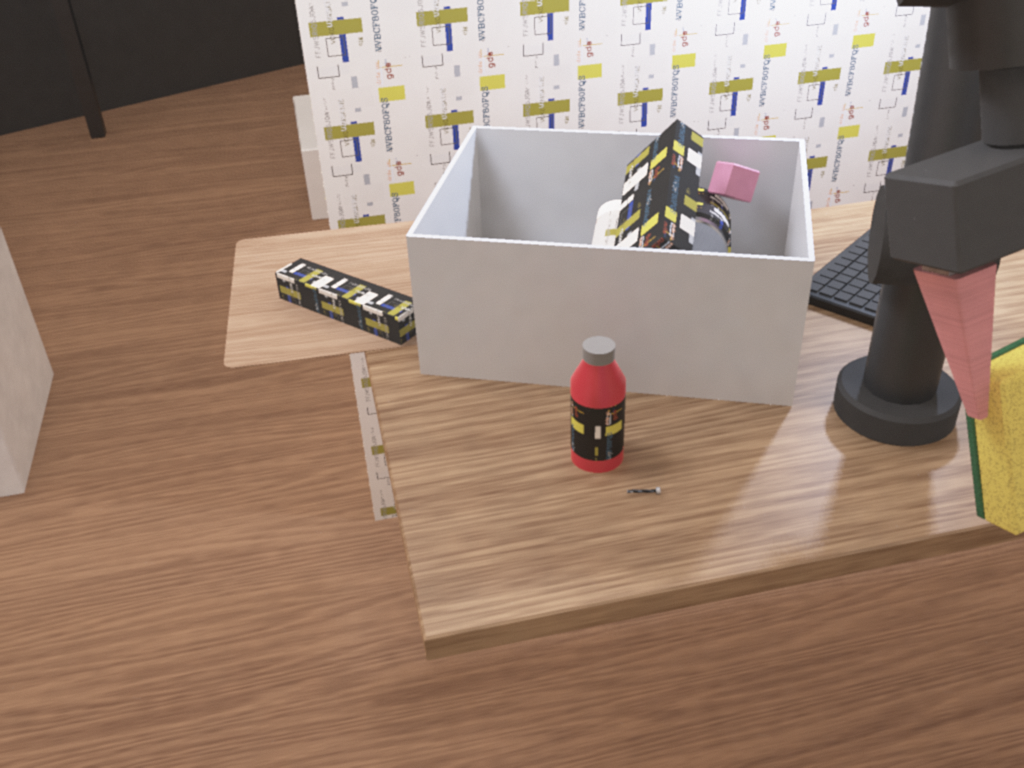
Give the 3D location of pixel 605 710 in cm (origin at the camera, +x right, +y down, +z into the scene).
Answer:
(15.2, 53.1, 165.0)

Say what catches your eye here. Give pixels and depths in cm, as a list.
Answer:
- bottle (598, 408): 93.4 cm

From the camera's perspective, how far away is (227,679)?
1.728 m

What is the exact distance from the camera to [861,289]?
1.214 m

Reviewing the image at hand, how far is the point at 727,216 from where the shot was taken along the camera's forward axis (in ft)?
3.874

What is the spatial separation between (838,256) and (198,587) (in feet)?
4.257

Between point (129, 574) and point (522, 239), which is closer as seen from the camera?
point (522, 239)

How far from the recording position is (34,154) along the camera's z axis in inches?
145.11

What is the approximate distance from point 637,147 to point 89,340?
1.882 m

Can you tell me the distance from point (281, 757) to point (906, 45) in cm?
155.4

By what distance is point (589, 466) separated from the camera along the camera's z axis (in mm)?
976

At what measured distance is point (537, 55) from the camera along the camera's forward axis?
62.08 inches

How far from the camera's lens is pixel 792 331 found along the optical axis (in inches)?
39.47

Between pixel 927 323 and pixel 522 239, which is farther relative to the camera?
pixel 522 239

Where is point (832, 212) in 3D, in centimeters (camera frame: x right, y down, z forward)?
(44.7, -23.9, 141.5)

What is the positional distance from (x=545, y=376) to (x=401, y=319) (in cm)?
18.6

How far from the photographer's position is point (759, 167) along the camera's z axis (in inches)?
47.97

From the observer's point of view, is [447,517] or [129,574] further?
[129,574]
